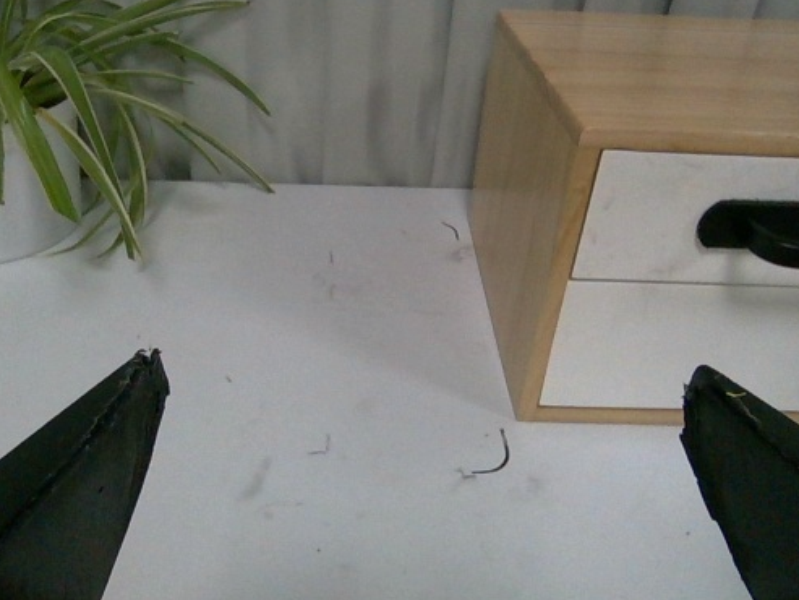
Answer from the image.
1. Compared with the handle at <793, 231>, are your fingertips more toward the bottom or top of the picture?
bottom
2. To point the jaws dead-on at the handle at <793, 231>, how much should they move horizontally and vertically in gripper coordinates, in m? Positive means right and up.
0.216, -0.099
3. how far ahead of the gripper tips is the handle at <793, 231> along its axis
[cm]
20.6
